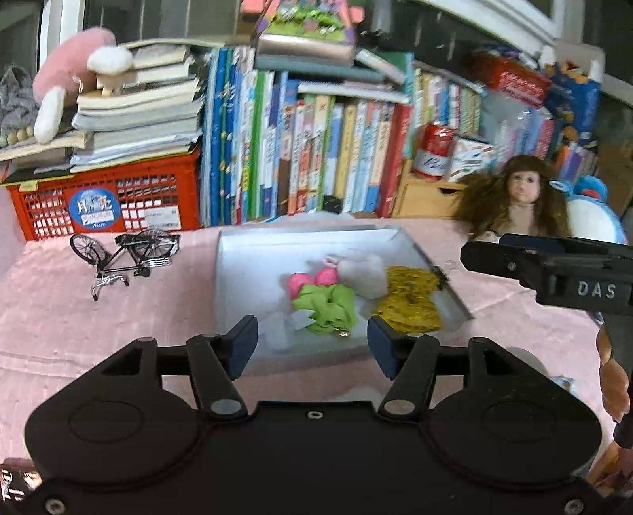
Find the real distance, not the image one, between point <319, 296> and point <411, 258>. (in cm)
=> They're about 20.3 centimetres apart.
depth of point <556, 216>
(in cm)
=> Its depth is about 41.7 centimetres.
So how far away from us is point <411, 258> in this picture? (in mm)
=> Its depth is about 448 millimetres.
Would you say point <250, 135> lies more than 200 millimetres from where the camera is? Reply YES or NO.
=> YES
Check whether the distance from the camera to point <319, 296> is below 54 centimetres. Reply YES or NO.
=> YES
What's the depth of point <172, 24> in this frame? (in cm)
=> It's roughly 48.4 centimetres from the lens.
